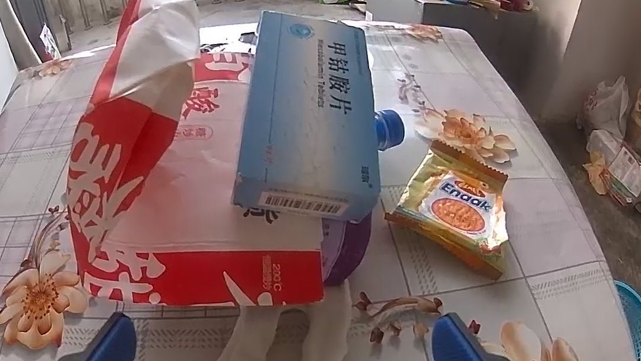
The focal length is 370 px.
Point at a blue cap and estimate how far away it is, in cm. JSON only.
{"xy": [390, 128], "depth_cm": 27.2}
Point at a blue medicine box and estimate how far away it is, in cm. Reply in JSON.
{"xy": [310, 116], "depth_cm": 18.6}
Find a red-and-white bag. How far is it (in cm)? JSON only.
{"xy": [161, 199], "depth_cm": 19.2}
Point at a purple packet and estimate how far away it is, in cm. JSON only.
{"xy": [348, 244], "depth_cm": 20.7}
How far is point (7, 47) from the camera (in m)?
0.992
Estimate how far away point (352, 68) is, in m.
0.207
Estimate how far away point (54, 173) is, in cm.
32.2
